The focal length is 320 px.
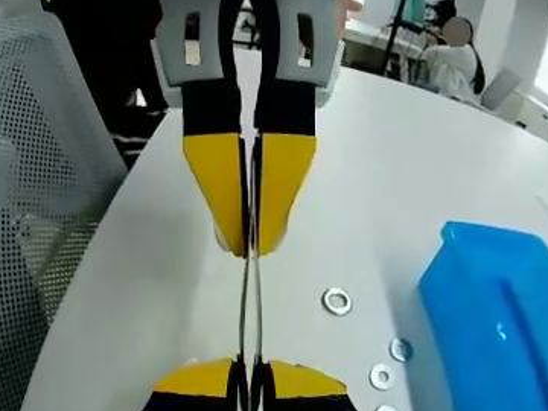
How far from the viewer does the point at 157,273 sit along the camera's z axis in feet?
0.606

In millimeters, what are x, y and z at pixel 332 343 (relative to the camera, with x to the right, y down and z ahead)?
(34, 77, 168)

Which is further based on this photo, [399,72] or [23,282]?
[399,72]

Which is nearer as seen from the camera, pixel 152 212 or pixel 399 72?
pixel 152 212

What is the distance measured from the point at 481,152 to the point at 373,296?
438 mm

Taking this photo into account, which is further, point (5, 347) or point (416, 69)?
point (416, 69)

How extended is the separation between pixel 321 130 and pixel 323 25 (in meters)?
0.278

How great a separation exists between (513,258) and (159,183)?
29.9 centimetres

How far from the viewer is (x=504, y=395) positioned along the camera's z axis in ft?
0.340

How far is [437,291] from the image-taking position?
18.5cm

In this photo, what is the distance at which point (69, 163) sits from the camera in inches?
8.51

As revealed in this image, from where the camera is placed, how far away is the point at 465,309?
0.153 meters

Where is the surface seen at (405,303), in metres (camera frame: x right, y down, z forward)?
(0.090, 0.066, 0.199)

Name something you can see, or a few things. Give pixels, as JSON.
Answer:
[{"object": "tweezers", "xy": [248, 303]}]

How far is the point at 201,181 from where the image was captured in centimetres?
11.4

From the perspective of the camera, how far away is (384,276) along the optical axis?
0.709 feet

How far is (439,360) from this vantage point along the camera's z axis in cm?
16.5
